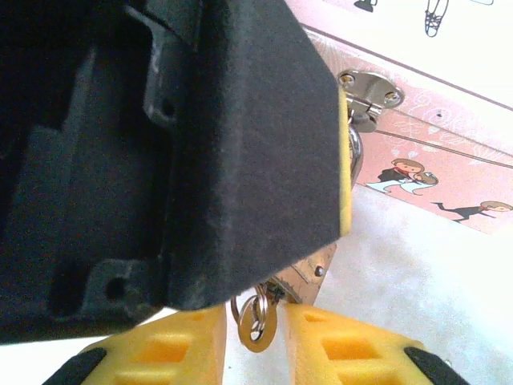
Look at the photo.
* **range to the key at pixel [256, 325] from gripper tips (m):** 0.006
